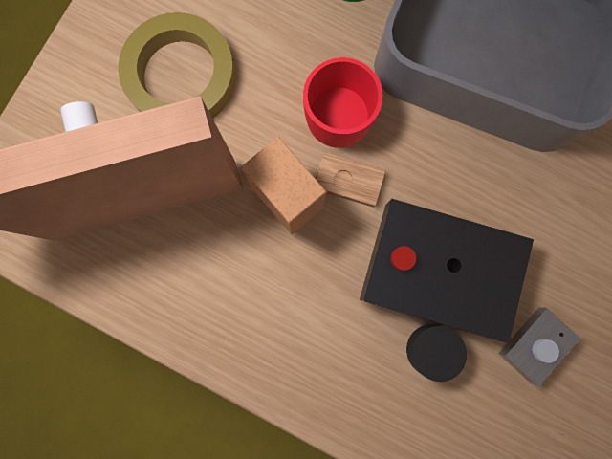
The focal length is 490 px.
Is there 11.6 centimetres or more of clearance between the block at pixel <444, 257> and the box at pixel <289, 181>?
no
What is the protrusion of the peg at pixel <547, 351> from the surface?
0.9 centimetres
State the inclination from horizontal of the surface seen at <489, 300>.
0 degrees
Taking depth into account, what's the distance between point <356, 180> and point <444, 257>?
11.3 centimetres
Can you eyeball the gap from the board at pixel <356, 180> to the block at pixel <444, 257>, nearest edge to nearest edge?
1.0 centimetres
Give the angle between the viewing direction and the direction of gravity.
7 degrees
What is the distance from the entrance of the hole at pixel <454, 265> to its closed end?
2.7 centimetres
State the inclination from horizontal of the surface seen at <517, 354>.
0 degrees
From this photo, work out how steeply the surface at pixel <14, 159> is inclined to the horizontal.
0 degrees
